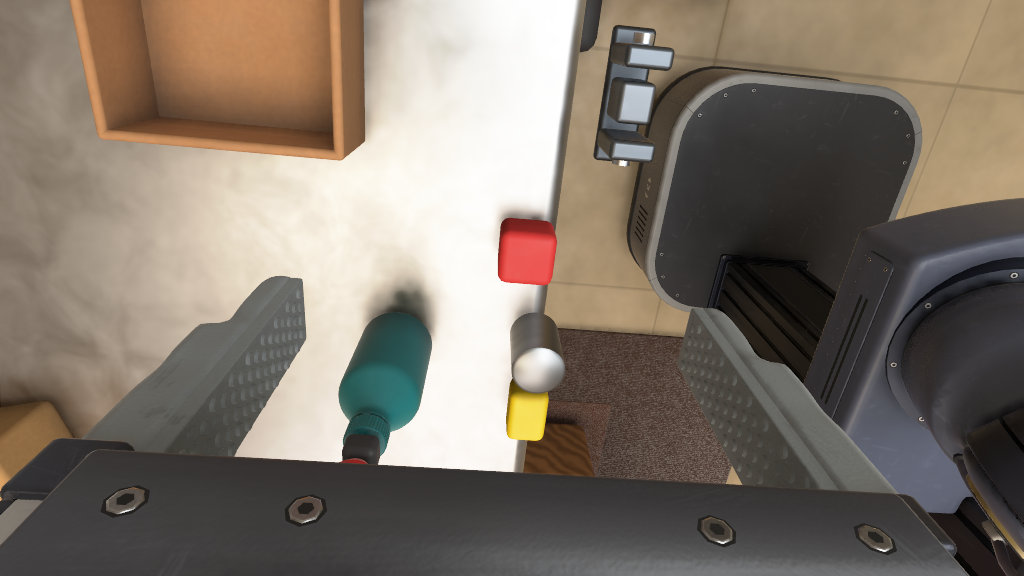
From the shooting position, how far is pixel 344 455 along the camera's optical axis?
0.410 meters

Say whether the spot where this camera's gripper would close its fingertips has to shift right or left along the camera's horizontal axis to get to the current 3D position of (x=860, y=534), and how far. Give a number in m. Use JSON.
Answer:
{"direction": "right", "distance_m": 0.048}

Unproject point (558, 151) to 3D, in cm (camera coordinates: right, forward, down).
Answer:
(4.2, 50.2, -12.3)

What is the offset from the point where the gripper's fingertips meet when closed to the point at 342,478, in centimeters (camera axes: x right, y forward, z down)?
(-1.8, -9.2, 1.4)

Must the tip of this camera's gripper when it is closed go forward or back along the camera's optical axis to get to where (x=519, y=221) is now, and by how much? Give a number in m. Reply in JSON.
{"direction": "forward", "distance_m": 0.347}

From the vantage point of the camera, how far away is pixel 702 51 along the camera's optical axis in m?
1.192

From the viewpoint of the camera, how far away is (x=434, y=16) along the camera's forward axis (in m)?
0.453

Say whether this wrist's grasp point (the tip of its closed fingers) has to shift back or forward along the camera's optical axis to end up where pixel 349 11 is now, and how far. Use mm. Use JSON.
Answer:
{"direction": "forward", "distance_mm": 241}

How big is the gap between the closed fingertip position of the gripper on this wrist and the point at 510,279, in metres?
0.335

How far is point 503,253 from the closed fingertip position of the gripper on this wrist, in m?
0.328

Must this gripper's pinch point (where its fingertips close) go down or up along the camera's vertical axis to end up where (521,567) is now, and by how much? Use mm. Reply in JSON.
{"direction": "down", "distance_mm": 21}

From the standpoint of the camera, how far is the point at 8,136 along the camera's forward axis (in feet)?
1.589

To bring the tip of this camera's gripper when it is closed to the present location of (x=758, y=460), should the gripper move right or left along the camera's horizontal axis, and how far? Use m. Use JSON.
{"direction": "right", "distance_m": 0.057}

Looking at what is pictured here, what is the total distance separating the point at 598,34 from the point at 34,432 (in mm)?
1132

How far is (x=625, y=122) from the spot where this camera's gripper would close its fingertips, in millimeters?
323

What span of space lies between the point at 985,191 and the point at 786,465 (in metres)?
1.660

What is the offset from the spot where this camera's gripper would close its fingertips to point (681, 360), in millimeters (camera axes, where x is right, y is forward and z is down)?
(55, 3, 12)

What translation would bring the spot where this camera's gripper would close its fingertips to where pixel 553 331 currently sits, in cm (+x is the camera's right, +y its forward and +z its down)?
(4.5, 38.2, 3.2)

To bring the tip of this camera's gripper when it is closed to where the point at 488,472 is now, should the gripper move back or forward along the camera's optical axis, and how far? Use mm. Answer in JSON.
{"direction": "back", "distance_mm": 88}

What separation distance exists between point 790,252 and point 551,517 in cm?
119.2
